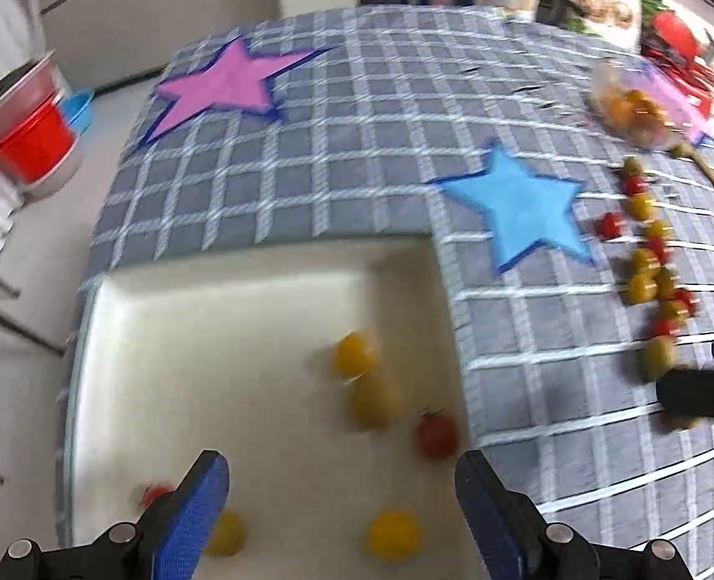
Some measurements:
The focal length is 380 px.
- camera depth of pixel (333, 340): 8.0 in.
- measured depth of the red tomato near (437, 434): 6.4 in.
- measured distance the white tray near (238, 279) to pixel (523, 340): 6.7 in.
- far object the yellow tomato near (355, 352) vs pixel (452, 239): Pixel (452, 239).
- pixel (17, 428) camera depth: 26.8 in.
